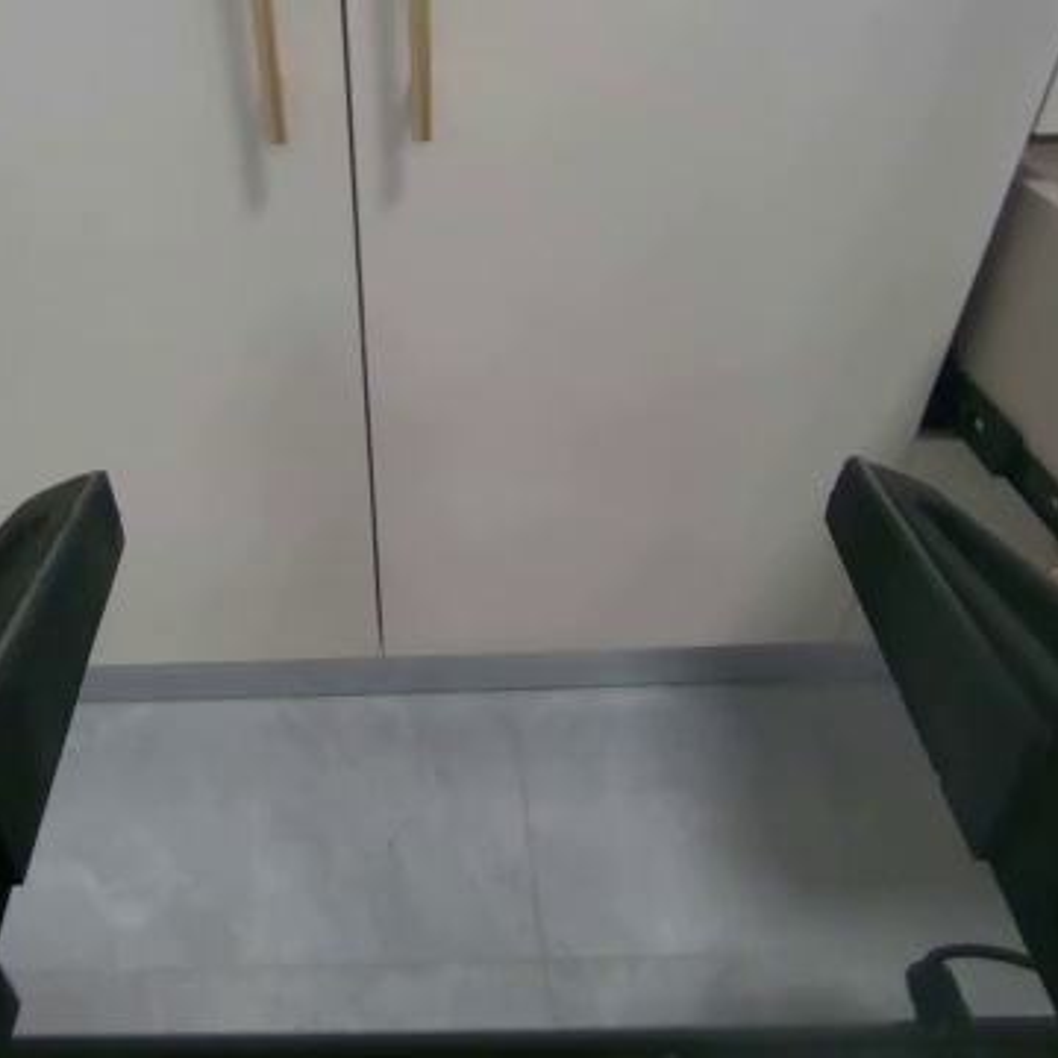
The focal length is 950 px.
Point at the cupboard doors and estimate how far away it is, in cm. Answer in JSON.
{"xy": [650, 295], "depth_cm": 64.4}
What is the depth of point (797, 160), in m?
0.585
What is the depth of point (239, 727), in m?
0.947
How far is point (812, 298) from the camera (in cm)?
64.9
